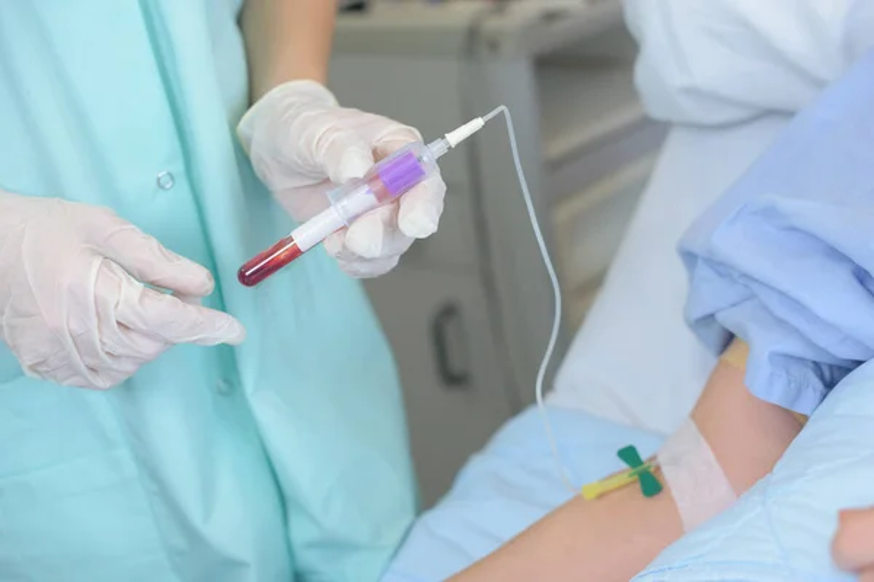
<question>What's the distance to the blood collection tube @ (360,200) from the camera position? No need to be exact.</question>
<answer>Approximately 978 mm</answer>
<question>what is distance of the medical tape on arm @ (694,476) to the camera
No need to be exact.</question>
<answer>Approximately 1059 mm</answer>
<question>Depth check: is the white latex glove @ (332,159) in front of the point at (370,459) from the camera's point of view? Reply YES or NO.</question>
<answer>YES</answer>
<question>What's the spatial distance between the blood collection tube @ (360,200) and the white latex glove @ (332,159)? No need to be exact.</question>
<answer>Approximately 42 mm</answer>
